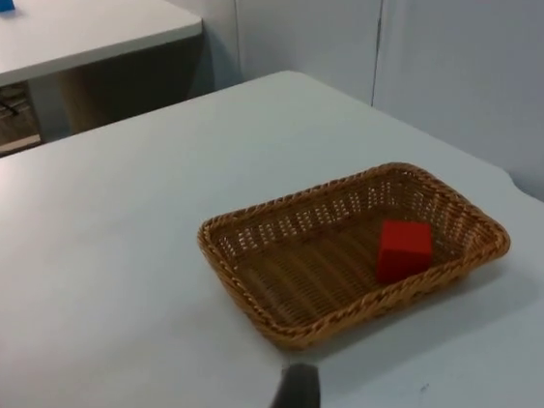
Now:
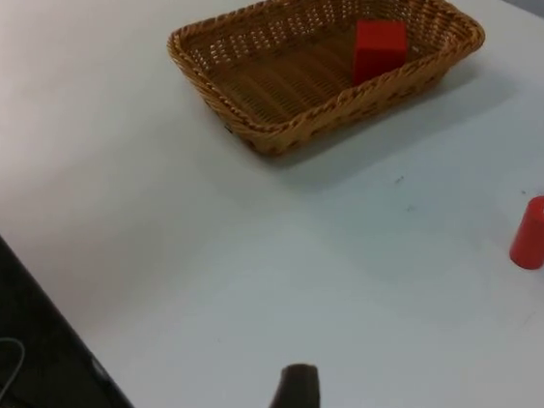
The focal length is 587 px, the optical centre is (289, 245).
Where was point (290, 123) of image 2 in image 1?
[313, 326]
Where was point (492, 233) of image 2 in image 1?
out of view
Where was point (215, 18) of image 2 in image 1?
[246, 210]
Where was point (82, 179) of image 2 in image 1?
[99, 368]
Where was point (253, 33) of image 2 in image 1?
[281, 222]
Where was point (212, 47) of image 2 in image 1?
[240, 235]
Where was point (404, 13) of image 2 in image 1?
[428, 208]
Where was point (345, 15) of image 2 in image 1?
[371, 206]
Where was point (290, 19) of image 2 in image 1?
[317, 210]
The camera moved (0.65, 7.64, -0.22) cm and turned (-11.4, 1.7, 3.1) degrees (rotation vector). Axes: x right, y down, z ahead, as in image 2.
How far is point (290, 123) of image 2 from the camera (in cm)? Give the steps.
Match in image 1: (313, 326)
Lens distortion: small
Without the rotation = (313, 326) rotated by (11.4, -1.7, -3.1) degrees = (297, 208)
Shift in y = 208 - 123 = 85 px
Pixels from centre = 208 - 245 = -37 px
Depth = (focal length · move down - pixels from centre · move ahead) / shift = (587 · 7.64 - (-37) · (-0.22)) / 85 = (4484.68 - 8.14) / 85 = 4476.54 / 85 = 52.7 cm
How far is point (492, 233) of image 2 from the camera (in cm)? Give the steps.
Match in image 1: out of view, so can't triangulate
Depth ≈ 51.7 cm
